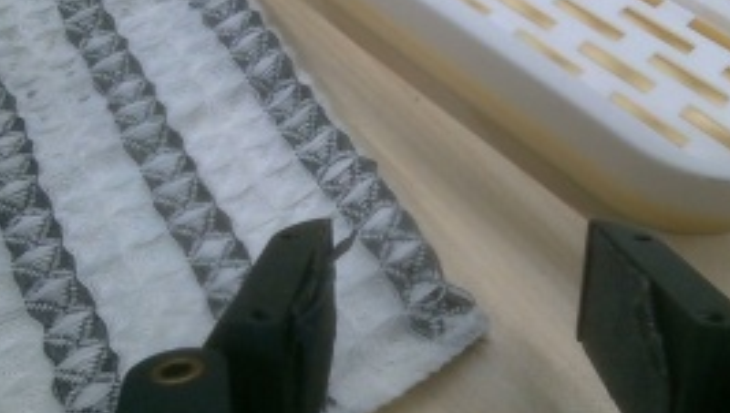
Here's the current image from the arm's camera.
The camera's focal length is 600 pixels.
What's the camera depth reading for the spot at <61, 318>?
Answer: 13.8cm
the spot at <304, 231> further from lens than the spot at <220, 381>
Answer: yes
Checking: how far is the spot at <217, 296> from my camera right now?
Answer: 13.5cm
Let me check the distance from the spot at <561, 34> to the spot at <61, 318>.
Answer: 14.4cm
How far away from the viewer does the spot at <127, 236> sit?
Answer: 14.7cm
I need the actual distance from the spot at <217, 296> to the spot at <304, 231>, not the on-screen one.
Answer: 5.0cm
